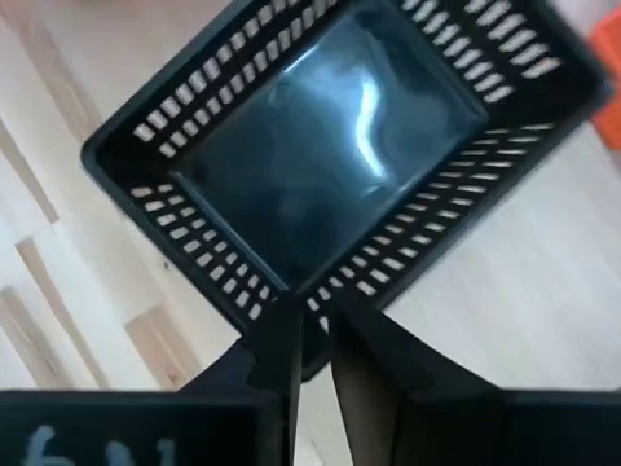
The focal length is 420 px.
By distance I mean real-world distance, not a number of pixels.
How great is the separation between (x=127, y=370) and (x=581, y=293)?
1.061 ft

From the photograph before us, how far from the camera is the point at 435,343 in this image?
215 millimetres

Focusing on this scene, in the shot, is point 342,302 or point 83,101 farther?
point 83,101

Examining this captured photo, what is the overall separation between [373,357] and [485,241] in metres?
0.16

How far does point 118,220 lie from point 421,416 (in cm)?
32.6

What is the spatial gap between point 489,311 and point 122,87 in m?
0.31

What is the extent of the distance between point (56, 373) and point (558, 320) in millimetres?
362

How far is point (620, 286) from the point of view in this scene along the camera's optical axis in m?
0.23

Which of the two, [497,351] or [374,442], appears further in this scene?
[497,351]

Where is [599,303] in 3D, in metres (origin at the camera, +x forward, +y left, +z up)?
(0.225, -0.146, -0.036)

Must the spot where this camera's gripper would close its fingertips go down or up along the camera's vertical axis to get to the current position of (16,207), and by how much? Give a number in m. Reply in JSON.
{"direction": "up", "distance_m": 0.040}

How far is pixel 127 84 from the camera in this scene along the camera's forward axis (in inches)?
12.78

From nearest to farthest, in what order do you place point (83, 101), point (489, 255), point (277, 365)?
point (277, 365)
point (489, 255)
point (83, 101)

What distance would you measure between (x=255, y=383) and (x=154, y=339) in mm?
313

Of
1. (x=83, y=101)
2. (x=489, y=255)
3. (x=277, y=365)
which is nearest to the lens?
(x=277, y=365)

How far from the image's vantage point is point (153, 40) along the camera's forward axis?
1.068 ft

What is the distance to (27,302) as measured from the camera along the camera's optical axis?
0.33 meters

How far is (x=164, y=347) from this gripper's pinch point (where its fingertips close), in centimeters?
27.3

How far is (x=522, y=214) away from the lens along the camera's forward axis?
0.22 meters

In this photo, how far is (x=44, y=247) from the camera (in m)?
0.33

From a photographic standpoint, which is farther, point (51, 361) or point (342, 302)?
point (51, 361)

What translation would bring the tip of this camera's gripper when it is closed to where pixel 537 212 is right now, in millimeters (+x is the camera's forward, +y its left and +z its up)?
(109, -112, 29)

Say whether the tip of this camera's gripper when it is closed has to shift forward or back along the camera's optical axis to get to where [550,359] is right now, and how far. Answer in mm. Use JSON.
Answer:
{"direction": "forward", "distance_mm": 114}

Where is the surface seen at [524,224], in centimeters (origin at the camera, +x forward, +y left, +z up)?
(21.8, -10.6, 0.4)

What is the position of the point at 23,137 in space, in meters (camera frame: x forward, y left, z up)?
(0.317, 0.232, 0.077)

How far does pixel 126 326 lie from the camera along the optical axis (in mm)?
336

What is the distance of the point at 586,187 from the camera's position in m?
0.22
